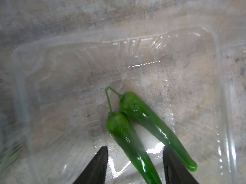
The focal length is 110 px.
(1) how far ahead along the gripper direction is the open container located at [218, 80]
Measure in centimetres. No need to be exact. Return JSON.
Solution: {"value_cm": 7}
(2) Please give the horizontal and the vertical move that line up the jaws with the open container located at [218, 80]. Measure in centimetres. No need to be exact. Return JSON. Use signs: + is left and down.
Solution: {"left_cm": -11, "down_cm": -4}
